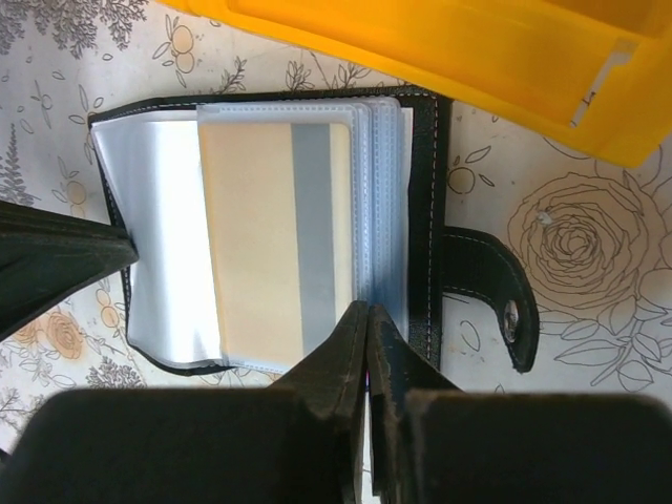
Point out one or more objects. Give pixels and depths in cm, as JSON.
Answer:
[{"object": "tan card", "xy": [256, 242], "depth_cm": 16.1}, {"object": "black snap strap", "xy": [487, 282], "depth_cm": 13.6}]

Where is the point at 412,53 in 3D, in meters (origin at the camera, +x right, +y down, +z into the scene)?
(0.017, -0.044, 0.099)

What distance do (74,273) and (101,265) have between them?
1.0cm

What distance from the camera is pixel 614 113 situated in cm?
8.1

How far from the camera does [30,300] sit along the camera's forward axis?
19.0 cm

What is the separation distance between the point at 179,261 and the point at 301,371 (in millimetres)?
112

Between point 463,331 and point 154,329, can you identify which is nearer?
point 463,331

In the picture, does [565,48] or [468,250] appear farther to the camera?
[468,250]

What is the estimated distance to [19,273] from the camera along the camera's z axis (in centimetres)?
17.9

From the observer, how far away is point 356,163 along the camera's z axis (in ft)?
0.452

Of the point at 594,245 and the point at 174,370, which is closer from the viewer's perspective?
the point at 594,245

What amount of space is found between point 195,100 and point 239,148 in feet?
0.124

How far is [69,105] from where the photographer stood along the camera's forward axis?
0.210 meters

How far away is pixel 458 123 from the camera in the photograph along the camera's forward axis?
0.133 m

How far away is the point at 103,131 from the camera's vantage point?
0.190m

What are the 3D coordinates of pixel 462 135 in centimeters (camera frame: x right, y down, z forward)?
(3.8, -3.4, 13.3)

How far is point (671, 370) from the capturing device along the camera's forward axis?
0.391ft

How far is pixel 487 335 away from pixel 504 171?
0.052m
